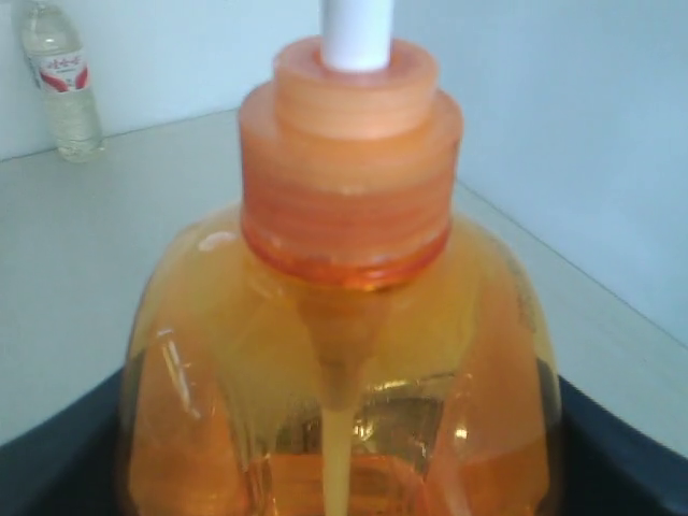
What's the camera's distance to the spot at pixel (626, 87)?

About 19 inches.

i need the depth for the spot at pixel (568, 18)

Its depth is about 20 inches.

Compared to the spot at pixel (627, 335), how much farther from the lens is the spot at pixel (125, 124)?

About 9 inches.

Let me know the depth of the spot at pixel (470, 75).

Roughly 25 inches from the viewpoint.

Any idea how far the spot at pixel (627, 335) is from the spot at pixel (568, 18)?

I get 13 inches.

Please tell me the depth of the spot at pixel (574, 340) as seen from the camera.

Maybe 21 inches.

